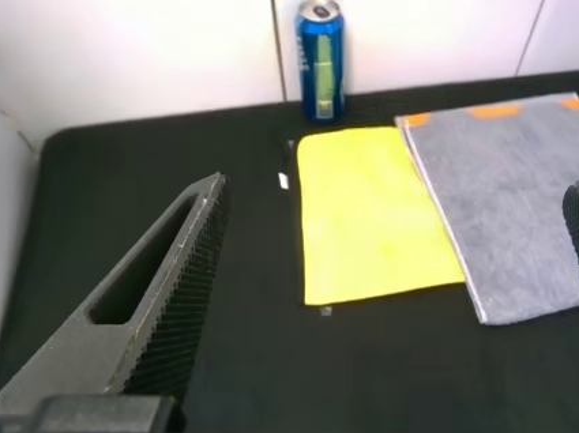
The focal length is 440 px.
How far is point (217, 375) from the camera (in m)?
0.462
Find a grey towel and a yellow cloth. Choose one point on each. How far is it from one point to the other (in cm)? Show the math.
Grey towel: pixel (499, 164), depth ≈ 63.4 cm
Yellow cloth: pixel (379, 247), depth ≈ 55.6 cm
Difference across the image ≈ 21.4 cm
Depth difference = 63.4 − 55.6 = 7.8 cm
Straight-line distance = √(difference across the image² + depth difference²) = √(21.4² + 7.8²) = 22.8 cm
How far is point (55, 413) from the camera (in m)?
0.064
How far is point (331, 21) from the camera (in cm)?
55.4
